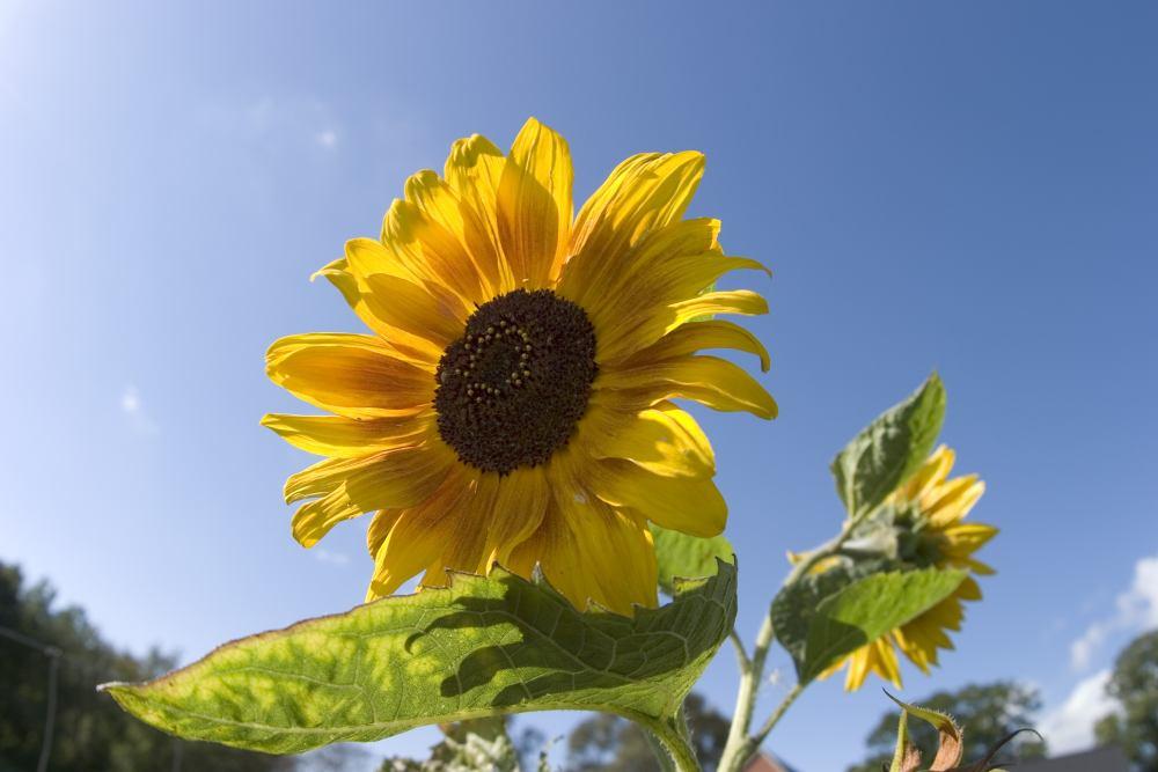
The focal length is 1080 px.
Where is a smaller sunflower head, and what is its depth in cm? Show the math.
Position in the image: (924, 545)
Opposite edges: (892, 682), (952, 453)
Span in the image = sqrt((952 - 892)^2 + (682 - 453)^2) = 237 px
Actual span: about 12.4 cm
Distance = focal length * actual span / span in the image = 1080 * 12.4 / 237 = 56.5 cm
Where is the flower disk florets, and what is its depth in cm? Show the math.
Position in the image: (515, 380)
Opposite edges: (469, 463), (562, 299)
Span in the image = sqrt((562 - 469)^2 + (463 - 299)^2) = 189 px
Actual span: about 5.7 cm
Distance = focal length * actual span / span in the image = 1080 * 5.7 / 189 = 32.6 cm
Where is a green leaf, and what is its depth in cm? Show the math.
Position in the image: (445, 664)
Opposite edges: (102, 688), (727, 632)
Span in the image = sqrt((727 - 102)^2 + (688 - 632)^2) = 628 px
Actual span: about 13.7 cm
Distance = focal length * actual span / span in the image = 1080 * 13.7 / 628 = 23.6 cm
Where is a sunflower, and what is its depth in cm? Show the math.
Position in the image: (523, 375)
Opposite edges: (305, 545), (701, 174)
Span in the image = sqrt((701 - 305)^2 + (545 - 174)^2) = 543 px
Actual span: about 16.2 cm
Distance = focal length * actual span / span in the image = 1080 * 16.2 / 543 = 32.2 cm
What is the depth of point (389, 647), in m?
0.232
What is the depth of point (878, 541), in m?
0.478
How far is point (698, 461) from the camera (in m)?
0.271
